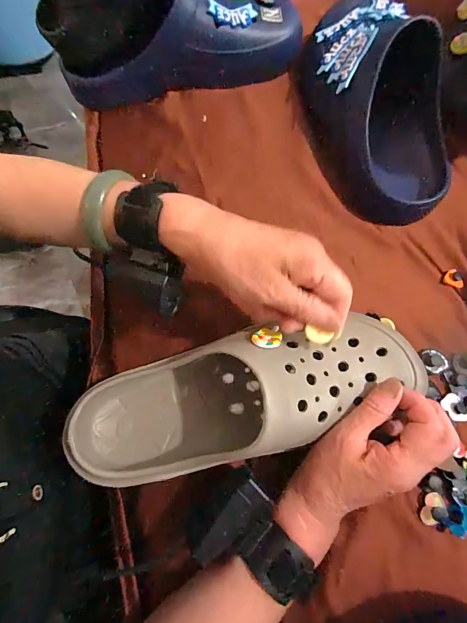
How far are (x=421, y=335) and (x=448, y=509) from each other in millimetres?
156

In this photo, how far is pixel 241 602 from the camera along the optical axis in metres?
0.24

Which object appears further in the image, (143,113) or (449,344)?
(143,113)

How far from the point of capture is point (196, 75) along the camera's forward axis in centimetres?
41.6

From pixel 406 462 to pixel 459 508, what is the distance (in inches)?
4.71

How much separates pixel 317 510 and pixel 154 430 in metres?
0.15

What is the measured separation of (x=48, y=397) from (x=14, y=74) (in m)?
1.37

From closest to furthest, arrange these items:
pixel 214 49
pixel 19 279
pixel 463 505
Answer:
pixel 463 505
pixel 214 49
pixel 19 279

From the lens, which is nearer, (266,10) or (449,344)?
(449,344)

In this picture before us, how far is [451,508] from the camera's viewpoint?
29.1 centimetres

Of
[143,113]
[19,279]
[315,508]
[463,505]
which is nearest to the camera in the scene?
[315,508]

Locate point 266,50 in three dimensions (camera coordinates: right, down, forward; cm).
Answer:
(4.0, -31.7, 41.0)

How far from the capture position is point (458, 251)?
0.36 meters

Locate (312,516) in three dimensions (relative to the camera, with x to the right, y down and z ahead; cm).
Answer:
(5.8, 15.1, 24.8)

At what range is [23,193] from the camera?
263 mm

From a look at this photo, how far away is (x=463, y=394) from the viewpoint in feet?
1.04

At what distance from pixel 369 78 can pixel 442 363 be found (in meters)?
0.30

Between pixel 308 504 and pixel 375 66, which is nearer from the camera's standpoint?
pixel 308 504

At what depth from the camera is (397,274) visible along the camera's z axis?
36.2cm

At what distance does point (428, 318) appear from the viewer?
1.141ft

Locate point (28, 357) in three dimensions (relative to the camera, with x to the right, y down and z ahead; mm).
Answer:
(-252, 56, 414)

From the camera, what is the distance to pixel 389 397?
251 mm

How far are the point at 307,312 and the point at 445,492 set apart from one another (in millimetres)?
216
